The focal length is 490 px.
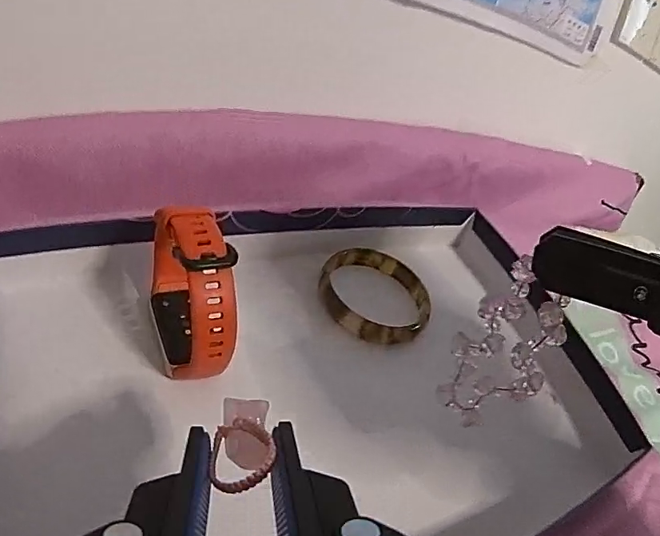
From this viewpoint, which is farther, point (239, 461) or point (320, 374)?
point (320, 374)

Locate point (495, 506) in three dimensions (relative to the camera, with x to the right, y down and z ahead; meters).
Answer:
(0.077, 0.101, 0.190)

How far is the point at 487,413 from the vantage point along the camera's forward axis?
0.23m

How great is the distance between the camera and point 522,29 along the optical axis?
0.35 meters

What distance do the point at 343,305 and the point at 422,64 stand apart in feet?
0.68

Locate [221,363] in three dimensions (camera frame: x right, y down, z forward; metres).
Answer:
(-0.039, 0.034, 0.173)

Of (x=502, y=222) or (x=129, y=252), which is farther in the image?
(x=502, y=222)

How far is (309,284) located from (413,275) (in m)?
0.06

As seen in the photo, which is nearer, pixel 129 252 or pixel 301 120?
pixel 129 252

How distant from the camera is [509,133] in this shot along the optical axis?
0.43 metres

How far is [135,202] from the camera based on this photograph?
0.27 meters

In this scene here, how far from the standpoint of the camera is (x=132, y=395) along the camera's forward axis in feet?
0.57

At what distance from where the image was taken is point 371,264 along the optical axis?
280 mm

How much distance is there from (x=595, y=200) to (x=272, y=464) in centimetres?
53.8

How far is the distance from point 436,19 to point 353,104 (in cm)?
9.1

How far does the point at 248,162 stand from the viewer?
0.977 feet

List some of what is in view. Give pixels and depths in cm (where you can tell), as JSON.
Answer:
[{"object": "watch", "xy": [194, 303], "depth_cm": 15.5}, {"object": "bead bracelet", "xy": [498, 359]}, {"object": "bangle", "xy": [374, 299]}, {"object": "small ring", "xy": [244, 458]}]

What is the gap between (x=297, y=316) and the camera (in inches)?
9.21
